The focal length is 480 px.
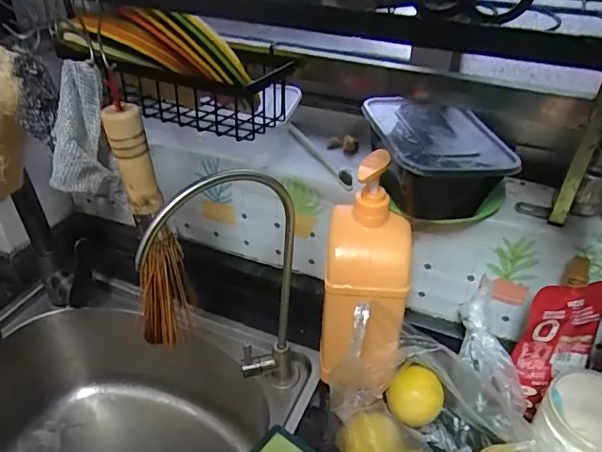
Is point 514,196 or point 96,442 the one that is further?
point 96,442

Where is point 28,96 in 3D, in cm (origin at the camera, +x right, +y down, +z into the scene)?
(-22.8, -10.8, 40.0)

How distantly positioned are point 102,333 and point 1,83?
1.421ft

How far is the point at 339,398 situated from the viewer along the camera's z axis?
0.496 m

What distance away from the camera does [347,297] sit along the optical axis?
49.1cm

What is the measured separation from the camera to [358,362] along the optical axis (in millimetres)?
499

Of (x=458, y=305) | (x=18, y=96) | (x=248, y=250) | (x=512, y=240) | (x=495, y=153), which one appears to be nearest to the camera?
(x=18, y=96)

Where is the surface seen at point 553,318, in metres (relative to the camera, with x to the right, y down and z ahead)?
(0.251, 0.092, 0.477)

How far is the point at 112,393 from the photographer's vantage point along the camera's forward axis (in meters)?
0.784

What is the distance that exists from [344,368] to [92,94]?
351 mm

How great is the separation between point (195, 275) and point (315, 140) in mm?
264

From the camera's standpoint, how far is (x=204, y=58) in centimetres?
44.7

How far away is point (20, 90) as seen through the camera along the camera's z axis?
0.406 m

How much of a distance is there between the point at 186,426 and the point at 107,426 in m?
0.132

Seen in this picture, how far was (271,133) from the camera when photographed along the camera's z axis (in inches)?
24.99

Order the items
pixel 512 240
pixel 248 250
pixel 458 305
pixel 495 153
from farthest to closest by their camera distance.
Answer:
pixel 248 250
pixel 458 305
pixel 512 240
pixel 495 153

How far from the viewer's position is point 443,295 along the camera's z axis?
58.6cm

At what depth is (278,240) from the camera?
0.650 metres

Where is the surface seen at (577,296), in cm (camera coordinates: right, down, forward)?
(27.3, 7.0, 47.2)

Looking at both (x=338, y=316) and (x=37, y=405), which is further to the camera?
(x=37, y=405)

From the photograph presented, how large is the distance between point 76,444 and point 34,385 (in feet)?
0.374

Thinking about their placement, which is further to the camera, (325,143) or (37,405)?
(37,405)

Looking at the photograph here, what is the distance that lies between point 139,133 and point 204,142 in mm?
212
